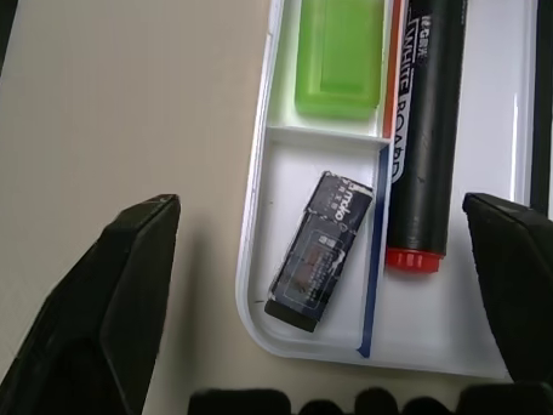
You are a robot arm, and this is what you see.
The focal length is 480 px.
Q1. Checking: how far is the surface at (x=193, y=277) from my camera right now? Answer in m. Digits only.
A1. 0.148

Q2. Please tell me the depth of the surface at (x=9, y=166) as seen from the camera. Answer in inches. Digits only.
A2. 5.9

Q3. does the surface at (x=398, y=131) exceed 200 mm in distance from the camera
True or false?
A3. false

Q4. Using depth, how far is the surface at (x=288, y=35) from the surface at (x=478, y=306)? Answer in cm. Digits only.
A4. 10.4

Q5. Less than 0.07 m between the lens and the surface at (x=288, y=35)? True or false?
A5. false

